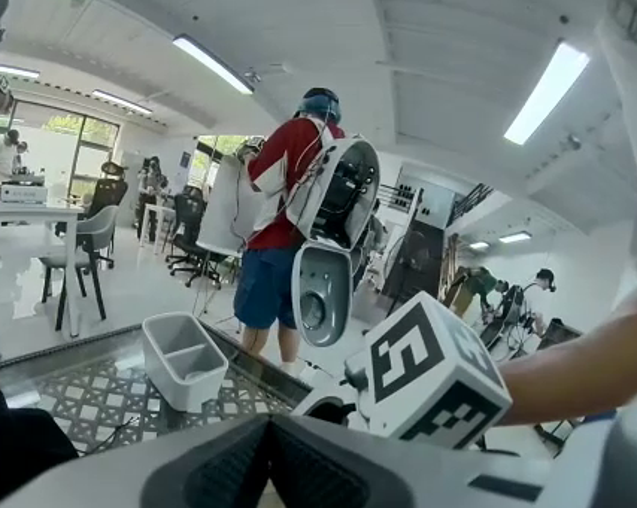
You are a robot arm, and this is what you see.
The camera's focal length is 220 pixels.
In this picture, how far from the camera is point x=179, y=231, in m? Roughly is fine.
2.75 metres
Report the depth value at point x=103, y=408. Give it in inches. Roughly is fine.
6 inches
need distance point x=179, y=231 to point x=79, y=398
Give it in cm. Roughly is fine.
309 centimetres
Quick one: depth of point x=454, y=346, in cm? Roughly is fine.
10 centimetres
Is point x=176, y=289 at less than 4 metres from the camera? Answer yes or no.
yes
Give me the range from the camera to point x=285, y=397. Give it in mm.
346 millimetres
